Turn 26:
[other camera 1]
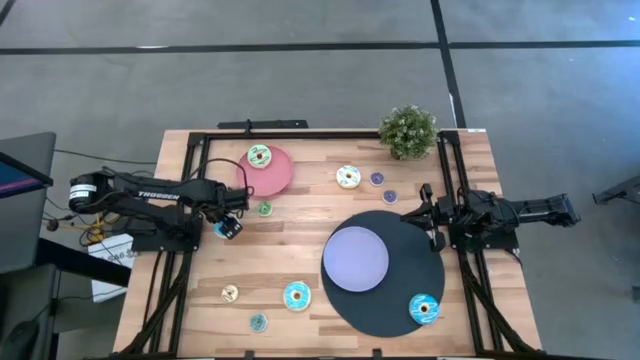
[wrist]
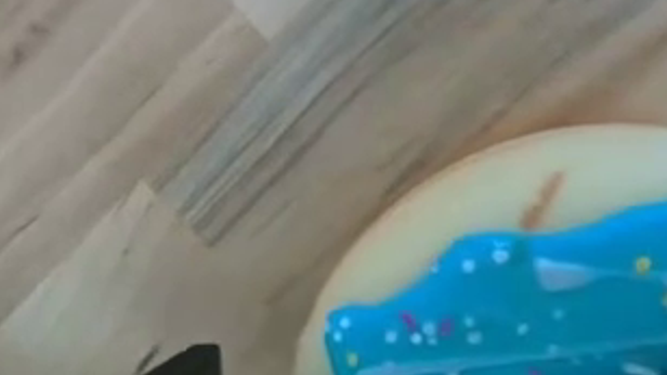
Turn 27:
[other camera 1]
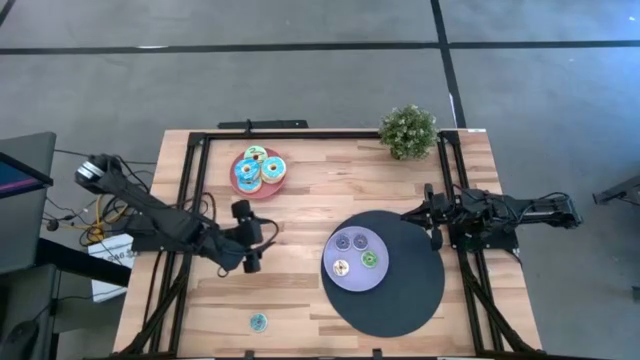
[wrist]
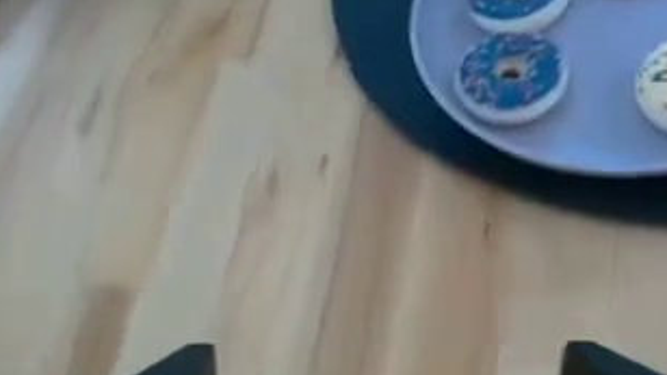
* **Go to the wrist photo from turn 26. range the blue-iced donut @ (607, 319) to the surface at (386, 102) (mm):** 43
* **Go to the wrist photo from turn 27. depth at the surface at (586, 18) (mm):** 350
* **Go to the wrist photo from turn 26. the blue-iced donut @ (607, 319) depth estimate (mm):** 80
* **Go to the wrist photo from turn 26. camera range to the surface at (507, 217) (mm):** 82
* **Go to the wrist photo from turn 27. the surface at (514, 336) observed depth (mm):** 276
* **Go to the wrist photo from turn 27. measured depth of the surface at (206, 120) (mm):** 399
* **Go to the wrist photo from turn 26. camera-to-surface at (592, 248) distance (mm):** 78
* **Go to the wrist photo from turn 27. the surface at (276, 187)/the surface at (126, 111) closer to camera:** surface at (276, 187)
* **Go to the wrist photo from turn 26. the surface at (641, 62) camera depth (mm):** 98
